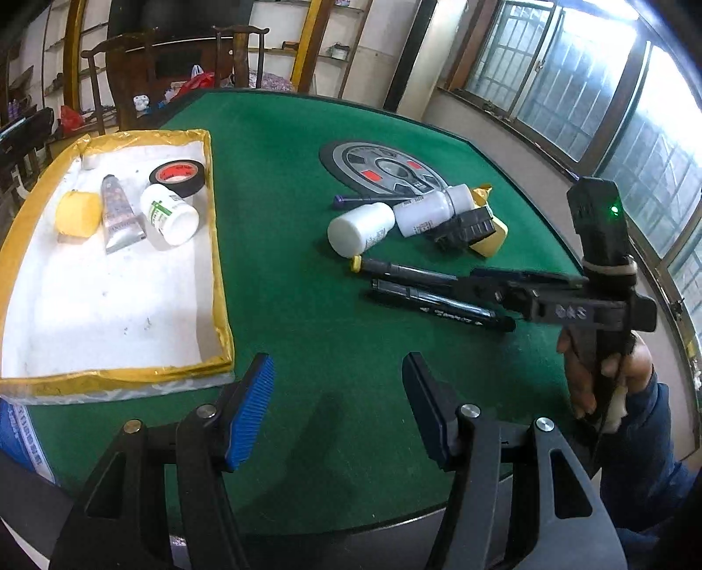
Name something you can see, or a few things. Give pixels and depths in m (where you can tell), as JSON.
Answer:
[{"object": "purple pen", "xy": [352, 202]}, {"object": "yellow roll", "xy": [77, 213]}, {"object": "yellow-rimmed white tray", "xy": [214, 244], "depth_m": 0.155}, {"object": "round grey dial", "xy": [381, 168], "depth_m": 0.356}, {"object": "white bottle", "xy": [170, 215], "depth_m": 0.160}, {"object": "tube", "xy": [116, 215], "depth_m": 0.167}]

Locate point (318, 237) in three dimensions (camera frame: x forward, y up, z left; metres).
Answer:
(0.231, 0.044, 0.016)

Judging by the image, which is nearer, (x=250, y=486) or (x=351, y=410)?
(x=250, y=486)

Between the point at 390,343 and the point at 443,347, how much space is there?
0.149 feet

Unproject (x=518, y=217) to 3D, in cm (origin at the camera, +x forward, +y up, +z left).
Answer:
(41.9, 13.6, -34.7)

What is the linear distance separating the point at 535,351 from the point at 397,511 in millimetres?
203

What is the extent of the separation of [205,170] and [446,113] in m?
1.992

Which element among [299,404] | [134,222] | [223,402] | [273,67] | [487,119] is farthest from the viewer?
[273,67]

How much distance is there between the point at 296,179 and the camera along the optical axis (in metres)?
0.284

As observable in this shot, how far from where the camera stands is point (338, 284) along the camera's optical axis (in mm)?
203

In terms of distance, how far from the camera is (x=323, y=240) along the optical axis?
0.755 ft

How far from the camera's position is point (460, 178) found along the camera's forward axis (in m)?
0.437

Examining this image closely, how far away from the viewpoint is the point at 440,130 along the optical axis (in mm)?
667

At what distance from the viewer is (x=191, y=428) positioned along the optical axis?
6.8 cm

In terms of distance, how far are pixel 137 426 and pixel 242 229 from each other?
0.589 ft

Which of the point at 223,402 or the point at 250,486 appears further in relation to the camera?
the point at 250,486

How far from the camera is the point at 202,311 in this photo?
15.7 centimetres

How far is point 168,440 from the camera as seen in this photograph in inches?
2.56
